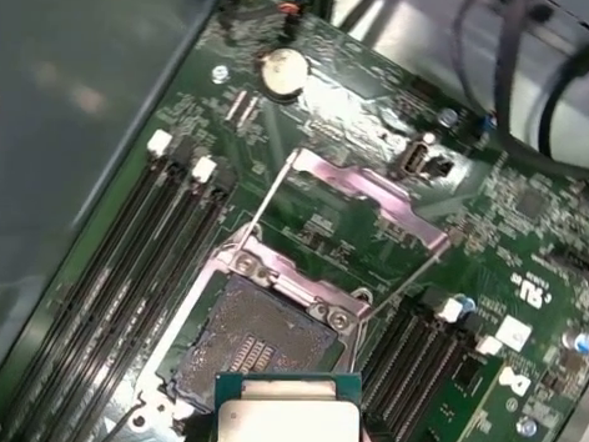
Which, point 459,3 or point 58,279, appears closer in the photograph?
point 58,279

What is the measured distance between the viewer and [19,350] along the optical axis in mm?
200

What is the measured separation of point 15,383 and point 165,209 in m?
0.10

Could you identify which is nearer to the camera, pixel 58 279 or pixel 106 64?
pixel 106 64

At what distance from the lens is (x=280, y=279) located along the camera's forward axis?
0.21 meters

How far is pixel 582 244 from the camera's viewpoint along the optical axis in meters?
0.23

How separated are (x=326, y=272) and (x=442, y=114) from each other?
0.09 m

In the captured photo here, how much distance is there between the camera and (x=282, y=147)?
0.22 metres

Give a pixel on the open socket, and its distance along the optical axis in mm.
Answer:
[258,345], 210 mm

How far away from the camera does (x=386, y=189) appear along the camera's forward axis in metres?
0.22

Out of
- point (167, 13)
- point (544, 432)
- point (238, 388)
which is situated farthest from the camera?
point (544, 432)

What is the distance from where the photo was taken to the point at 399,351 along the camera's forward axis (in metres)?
0.22

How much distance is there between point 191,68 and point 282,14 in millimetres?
46

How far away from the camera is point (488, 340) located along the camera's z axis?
20.1 centimetres

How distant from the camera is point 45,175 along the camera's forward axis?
15.1cm

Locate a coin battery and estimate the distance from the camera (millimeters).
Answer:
[285, 71], 211 millimeters

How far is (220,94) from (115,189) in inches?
2.39

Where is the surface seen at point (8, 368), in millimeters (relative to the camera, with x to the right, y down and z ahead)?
(-122, 63, 200)

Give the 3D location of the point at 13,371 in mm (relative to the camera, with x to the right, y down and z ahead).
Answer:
(-120, 64, 200)
